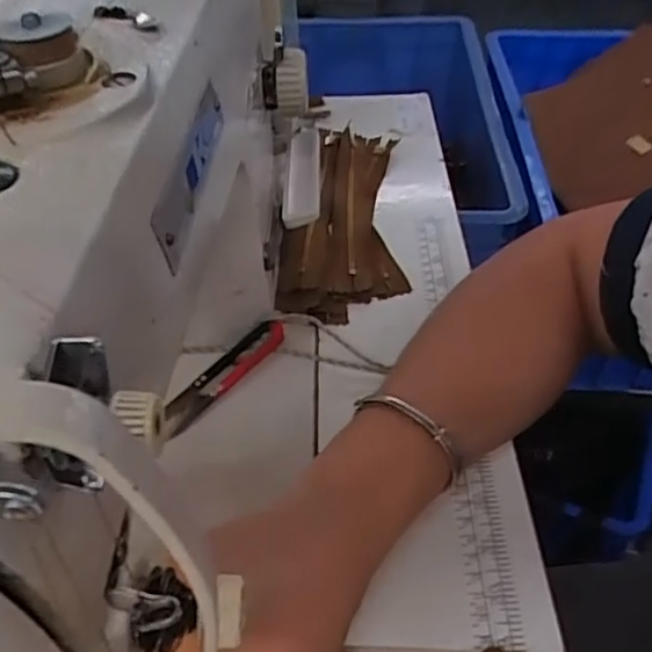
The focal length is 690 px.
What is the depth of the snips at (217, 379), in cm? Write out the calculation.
Opposite edges: (164, 427), (283, 322)
Physical size ≈ 10.0 cm
Size in the image = √((283 − 164)² + (427 − 322)²) = 159 px
Distance from the camera = focal length × physical size / size in the image = 690 × 10.0 / 159 = 43.4 cm
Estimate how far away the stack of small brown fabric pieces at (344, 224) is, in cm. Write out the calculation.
Opposite edges: (345, 127), (344, 324)
Physical size ≈ 15.8 cm
Size in the image = √((345 − 344)² + (324 − 127)²) = 197 px
Distance from the camera = focal length × physical size / size in the image = 690 × 15.8 / 197 = 55.3 cm
